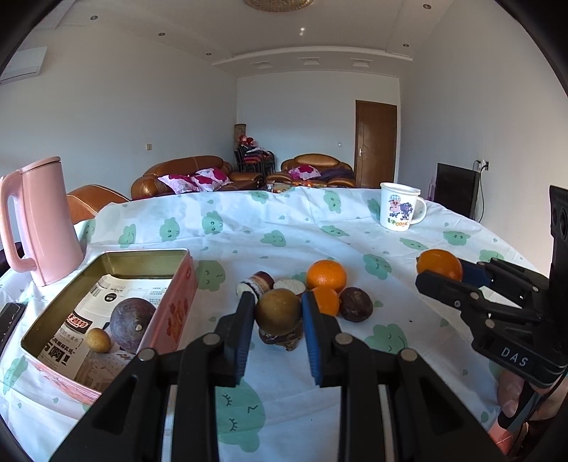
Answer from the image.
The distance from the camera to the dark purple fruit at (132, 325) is 13.2 centimeters.
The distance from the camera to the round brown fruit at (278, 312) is 10.8 centimeters.
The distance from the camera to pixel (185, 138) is 300.4 centimeters.
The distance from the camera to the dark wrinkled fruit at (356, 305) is 20.0 centimeters.
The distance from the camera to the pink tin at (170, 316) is 16.8 centimeters.
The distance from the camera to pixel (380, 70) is 294.4 centimeters.
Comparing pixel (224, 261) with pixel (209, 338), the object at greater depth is pixel (224, 261).
